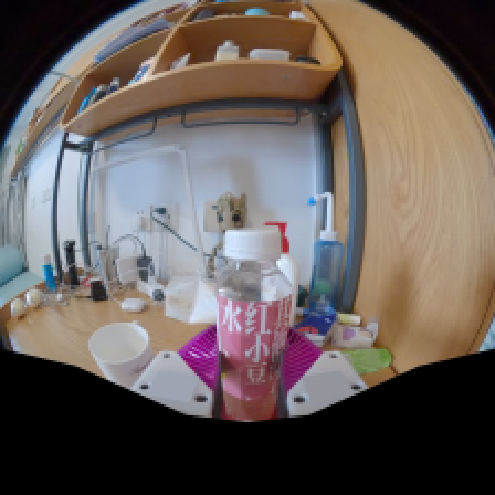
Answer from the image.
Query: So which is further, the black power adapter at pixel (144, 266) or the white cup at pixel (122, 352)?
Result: the black power adapter
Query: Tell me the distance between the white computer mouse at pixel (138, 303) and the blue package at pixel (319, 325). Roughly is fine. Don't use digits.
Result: thirty-eight centimetres
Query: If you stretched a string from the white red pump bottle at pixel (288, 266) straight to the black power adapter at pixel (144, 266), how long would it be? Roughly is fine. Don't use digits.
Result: thirty-seven centimetres
